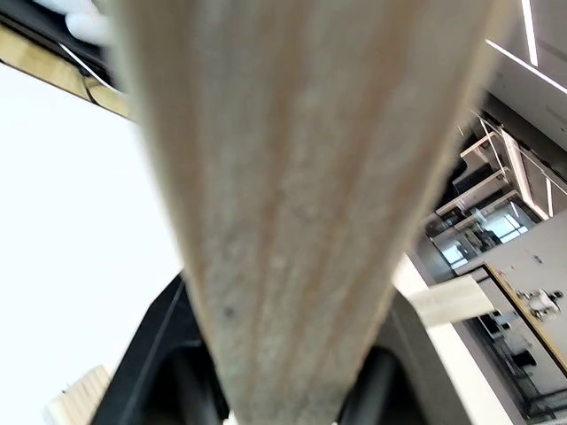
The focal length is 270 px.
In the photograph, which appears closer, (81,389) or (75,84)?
(81,389)

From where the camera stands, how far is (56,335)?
217 millimetres

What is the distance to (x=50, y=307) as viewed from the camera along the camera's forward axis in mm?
225

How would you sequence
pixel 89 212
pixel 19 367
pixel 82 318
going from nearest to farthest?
pixel 19 367
pixel 82 318
pixel 89 212

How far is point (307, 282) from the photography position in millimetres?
48

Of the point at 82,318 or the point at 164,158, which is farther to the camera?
the point at 82,318

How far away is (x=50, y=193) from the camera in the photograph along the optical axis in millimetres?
280

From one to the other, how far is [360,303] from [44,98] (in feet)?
1.540

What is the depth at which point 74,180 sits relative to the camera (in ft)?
1.013

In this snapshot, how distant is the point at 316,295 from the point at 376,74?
0.037m

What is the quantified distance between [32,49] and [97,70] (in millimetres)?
86

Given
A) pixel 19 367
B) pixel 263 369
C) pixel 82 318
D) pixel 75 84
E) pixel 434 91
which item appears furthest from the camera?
pixel 75 84

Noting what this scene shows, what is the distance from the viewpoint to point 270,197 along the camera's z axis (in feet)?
0.139

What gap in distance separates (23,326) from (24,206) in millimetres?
117

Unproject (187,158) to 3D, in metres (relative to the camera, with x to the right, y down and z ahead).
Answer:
(-0.014, -0.009, 0.041)

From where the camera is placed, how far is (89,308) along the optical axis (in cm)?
24.4

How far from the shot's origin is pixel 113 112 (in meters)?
0.428

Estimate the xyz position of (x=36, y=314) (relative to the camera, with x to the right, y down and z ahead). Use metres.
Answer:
(-0.198, 0.078, 0.215)

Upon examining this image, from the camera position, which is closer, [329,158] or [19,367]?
[329,158]

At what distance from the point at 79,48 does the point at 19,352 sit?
0.454m

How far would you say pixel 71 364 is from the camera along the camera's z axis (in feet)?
0.695

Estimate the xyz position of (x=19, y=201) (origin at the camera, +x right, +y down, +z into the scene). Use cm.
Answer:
(-25.1, -1.7, 25.5)

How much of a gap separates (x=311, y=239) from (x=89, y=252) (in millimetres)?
304
